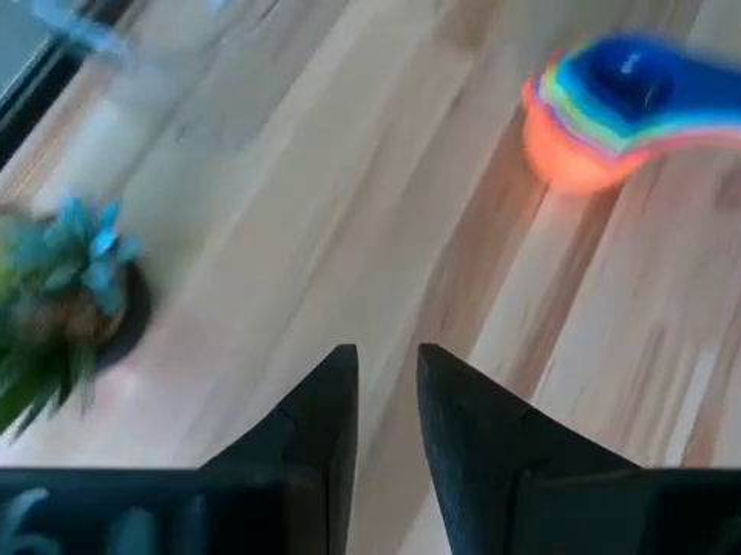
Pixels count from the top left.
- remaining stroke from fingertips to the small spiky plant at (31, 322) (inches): 4.4
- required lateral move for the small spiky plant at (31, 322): left
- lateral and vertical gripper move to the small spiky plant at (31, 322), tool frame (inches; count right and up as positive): (-6.1, -1.6)
